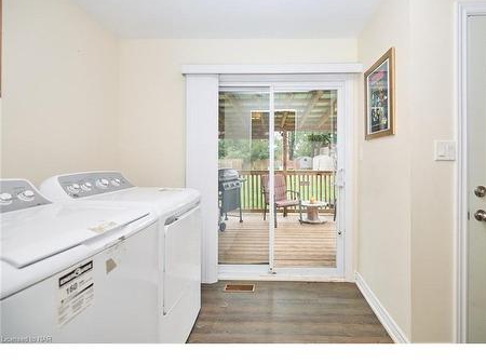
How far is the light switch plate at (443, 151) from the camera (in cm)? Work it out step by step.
Edge pixels: (434, 150), (455, 150)
Real span ≈ 12.6 cm
Apparent span = 455 - 434 = 21 px
Focal length ≈ 260 px
Distance = focal length × real span / apparent span = 260 × 12.6 / 21 = 156.0 cm
